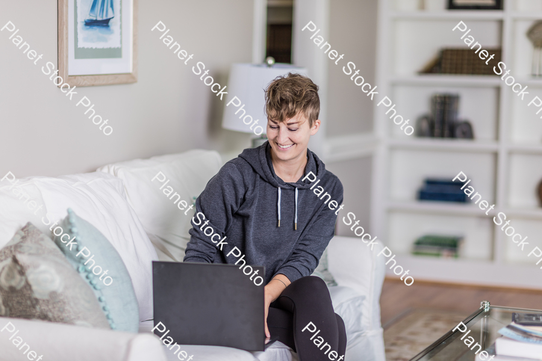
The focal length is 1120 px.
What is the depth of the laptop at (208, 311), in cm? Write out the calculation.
Opposite edges: (152, 305), (264, 305)
True span ≈ 34.6 cm
Span in the image = 264 − 152 = 112 px
Distance = focal length × true span / span in the image = 1120 × 34.6 / 112 = 346.0 cm
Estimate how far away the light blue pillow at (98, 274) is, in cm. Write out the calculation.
Opposite edges: (66, 216), (138, 327)
True span ≈ 41.5 cm
Span in the image = √((138 − 66)² + (327 − 216)²) = 132 px
Distance = focal length × true span / span in the image = 1120 × 41.5 / 132 = 352.1 cm
